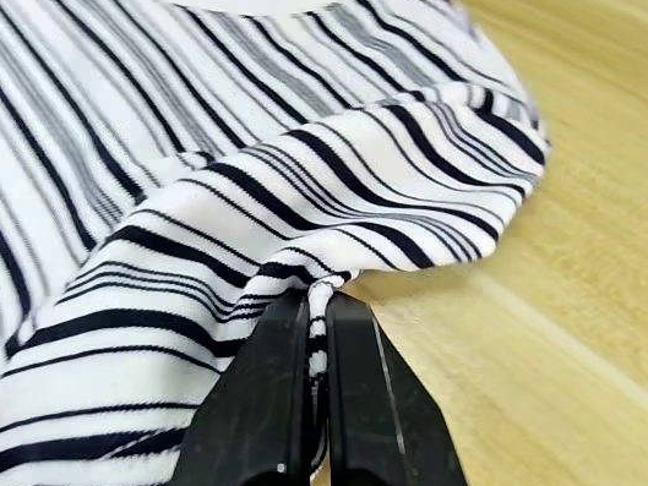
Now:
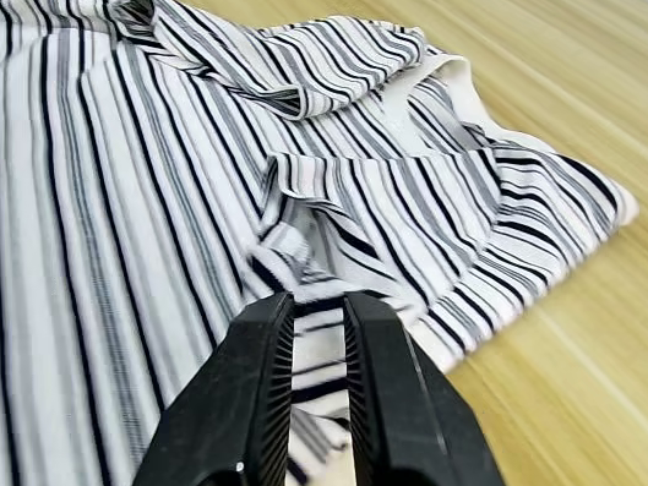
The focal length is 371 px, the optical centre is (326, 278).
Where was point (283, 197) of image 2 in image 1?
moved
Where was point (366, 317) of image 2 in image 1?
on the gripper
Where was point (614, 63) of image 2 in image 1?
out of view
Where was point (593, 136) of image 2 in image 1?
out of view
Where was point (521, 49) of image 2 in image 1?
out of view
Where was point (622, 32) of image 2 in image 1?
out of view
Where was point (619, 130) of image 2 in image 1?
out of view
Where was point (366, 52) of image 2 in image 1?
out of view
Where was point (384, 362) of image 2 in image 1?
on the gripper
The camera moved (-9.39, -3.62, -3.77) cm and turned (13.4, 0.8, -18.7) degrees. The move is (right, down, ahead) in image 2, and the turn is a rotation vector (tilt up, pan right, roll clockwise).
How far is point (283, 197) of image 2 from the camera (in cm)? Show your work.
Match in image 1: it moved, so can't triangulate
Depth by eye ≈ 16.1 cm
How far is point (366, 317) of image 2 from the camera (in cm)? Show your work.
Match in image 1: it moves with the camera, so can't triangulate
Depth by eye ≈ 7.9 cm
